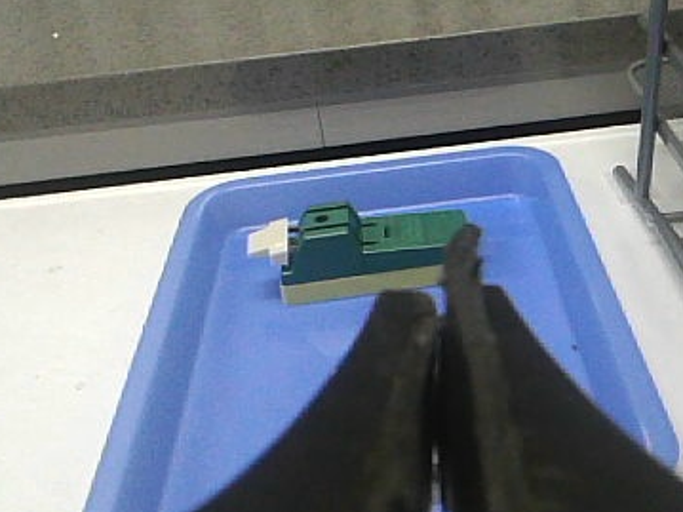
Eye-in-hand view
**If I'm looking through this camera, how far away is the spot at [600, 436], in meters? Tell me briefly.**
Around 0.082 meters.

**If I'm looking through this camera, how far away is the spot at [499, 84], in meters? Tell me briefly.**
Around 0.715 meters.

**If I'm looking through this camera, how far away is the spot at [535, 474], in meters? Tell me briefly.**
Around 0.076 meters.

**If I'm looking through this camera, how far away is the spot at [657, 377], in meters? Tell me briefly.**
Around 0.493 meters.

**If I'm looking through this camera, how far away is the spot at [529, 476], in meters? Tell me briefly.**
Around 0.075 meters.

